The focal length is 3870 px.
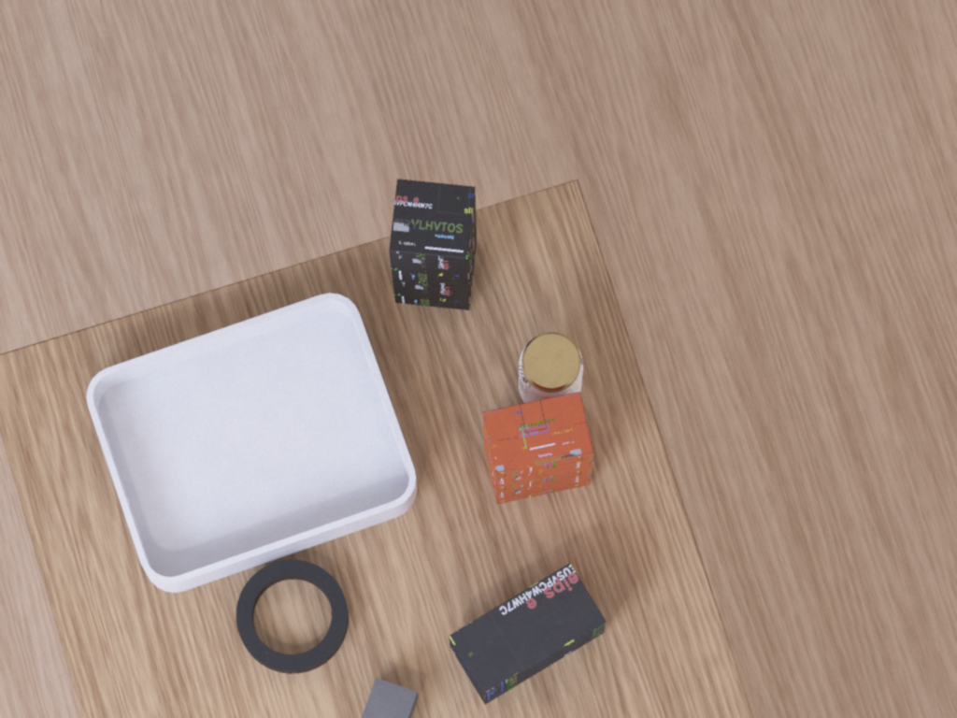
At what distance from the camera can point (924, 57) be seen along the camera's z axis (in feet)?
15.171

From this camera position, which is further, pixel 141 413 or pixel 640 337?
pixel 640 337

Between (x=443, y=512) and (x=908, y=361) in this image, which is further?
(x=908, y=361)

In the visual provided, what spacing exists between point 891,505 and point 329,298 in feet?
3.381

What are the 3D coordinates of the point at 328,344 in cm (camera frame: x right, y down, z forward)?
(-14.6, -1.4, 376.5)

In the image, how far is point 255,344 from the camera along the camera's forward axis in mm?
3766

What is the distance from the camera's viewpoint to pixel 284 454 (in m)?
3.742

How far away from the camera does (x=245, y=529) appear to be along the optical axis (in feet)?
12.228

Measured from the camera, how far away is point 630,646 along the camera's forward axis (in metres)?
3.704

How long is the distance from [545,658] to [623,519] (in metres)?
0.179

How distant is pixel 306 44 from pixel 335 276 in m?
0.902

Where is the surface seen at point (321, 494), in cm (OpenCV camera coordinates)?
(-15.2, 13.0, 373.4)

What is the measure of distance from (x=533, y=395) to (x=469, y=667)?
0.877ft

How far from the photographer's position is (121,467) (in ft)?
12.273

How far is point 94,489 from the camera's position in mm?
3739

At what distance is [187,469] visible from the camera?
147.24 inches
